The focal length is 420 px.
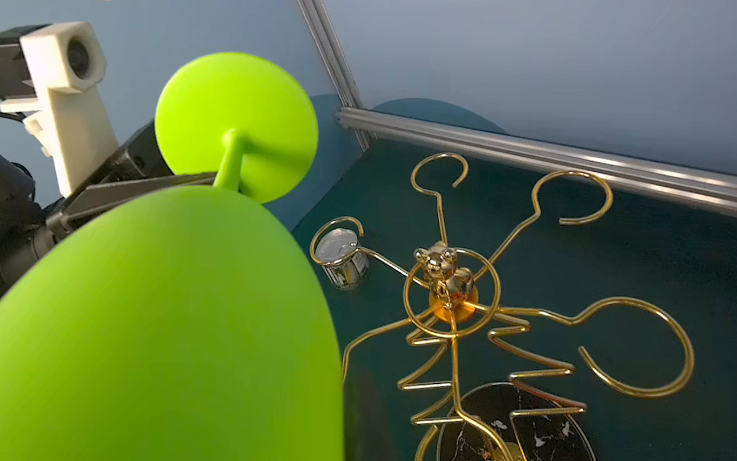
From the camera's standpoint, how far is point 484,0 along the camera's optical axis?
22.83 inches

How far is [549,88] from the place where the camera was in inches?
24.51

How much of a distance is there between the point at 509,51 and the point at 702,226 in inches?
12.91

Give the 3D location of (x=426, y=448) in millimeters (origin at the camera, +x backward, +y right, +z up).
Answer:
(-543, 64, -227)

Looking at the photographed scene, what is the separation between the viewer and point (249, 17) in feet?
2.418

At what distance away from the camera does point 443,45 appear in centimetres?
68.4

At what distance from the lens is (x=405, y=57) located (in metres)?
0.758

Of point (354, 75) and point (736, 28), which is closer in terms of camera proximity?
point (736, 28)

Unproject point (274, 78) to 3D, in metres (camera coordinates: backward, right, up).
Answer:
(-0.160, -0.038, 0.058)

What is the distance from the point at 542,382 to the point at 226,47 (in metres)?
0.688

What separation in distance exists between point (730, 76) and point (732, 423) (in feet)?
1.082

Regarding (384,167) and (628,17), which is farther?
(384,167)

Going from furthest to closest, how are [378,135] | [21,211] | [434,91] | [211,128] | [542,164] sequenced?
1. [378,135]
2. [434,91]
3. [542,164]
4. [21,211]
5. [211,128]

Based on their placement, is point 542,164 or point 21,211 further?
point 542,164

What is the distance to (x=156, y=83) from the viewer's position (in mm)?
665

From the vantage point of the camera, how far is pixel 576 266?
24.39 inches

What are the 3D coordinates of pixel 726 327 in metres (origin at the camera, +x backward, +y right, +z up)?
(-0.521, 0.386, -0.091)

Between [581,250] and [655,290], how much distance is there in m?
0.094

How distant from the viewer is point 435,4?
2.079ft

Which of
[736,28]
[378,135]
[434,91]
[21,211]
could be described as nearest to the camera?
[21,211]

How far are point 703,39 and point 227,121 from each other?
537mm

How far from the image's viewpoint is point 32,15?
1.718 ft

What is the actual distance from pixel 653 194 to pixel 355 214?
47.6 cm
